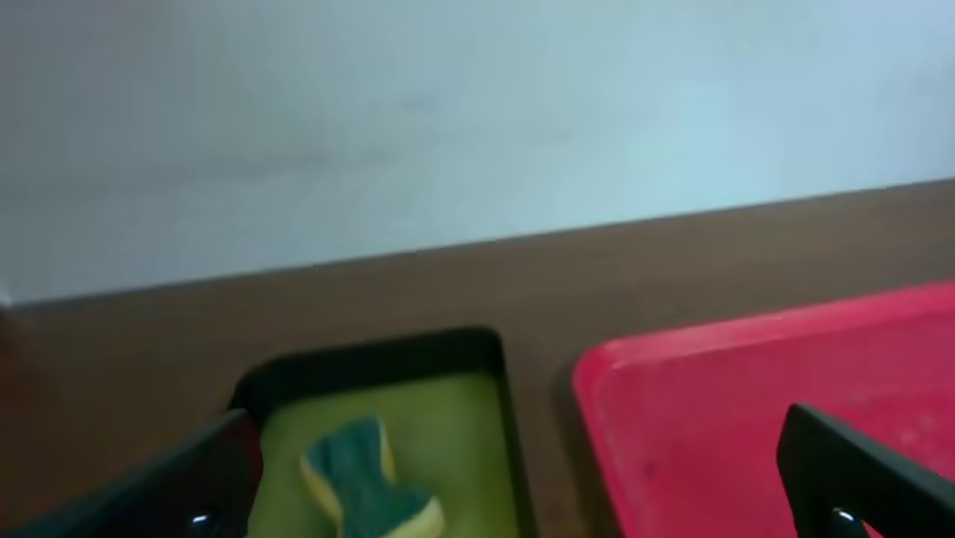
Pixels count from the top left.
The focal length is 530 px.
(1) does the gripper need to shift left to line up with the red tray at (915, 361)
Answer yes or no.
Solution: no
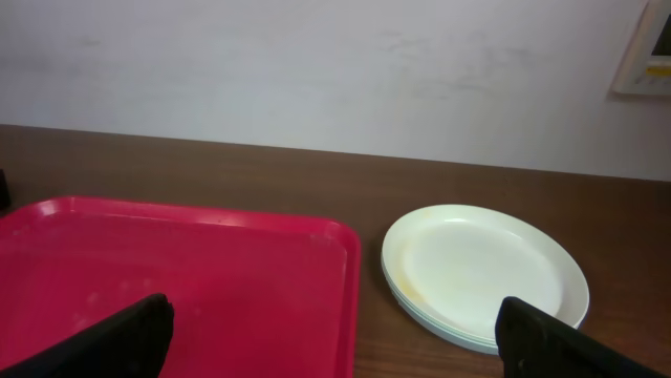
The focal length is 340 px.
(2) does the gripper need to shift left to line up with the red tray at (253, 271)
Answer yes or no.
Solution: yes
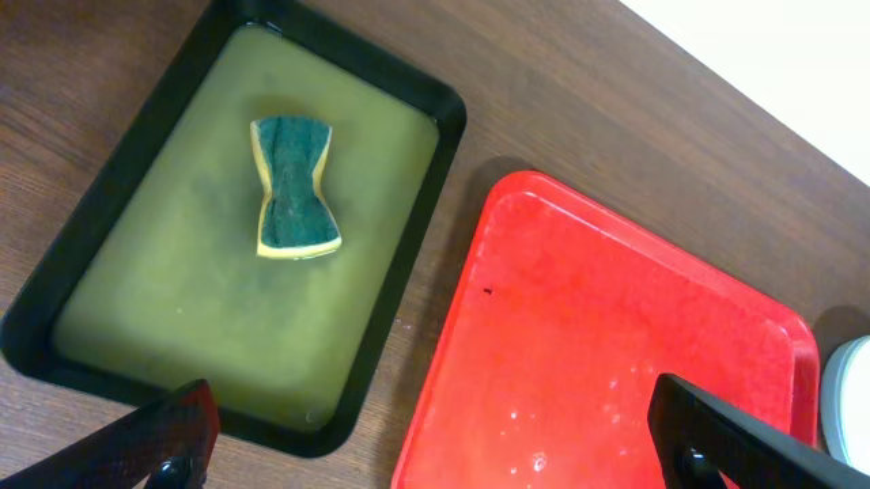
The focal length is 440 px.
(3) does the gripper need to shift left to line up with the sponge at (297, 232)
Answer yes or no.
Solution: yes
